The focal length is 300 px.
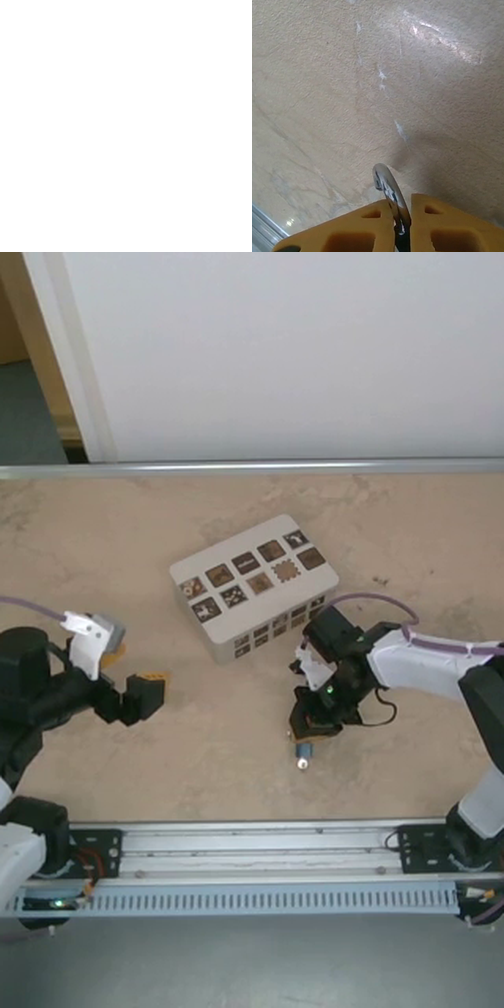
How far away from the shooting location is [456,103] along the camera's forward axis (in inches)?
2.86

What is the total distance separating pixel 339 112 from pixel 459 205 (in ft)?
0.163

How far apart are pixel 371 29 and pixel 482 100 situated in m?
0.034

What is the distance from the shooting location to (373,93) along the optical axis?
0.089 m

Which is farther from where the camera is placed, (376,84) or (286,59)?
(286,59)

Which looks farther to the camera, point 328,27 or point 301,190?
point 301,190

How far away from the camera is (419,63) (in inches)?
2.88

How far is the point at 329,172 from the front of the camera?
0.434 ft

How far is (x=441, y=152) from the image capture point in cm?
8.5

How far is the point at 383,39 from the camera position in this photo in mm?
76

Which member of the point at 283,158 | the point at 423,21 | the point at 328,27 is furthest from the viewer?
the point at 283,158

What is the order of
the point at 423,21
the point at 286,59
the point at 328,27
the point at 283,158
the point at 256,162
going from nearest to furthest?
the point at 423,21, the point at 328,27, the point at 286,59, the point at 283,158, the point at 256,162

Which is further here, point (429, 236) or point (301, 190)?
point (301, 190)

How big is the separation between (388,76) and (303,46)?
0.034 metres

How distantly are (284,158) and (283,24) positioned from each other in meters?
0.075

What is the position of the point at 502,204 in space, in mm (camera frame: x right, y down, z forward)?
(34, 22, 81)

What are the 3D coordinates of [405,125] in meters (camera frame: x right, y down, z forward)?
(0.008, 0.000, 0.088)

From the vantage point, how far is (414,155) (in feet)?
0.305

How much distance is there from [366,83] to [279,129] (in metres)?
0.066

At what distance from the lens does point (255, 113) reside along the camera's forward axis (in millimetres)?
147

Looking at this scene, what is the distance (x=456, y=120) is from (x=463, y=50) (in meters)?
0.019

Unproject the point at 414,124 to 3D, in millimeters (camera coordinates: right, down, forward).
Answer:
(11, -1, 85)

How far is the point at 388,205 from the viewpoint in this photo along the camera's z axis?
3.41 inches
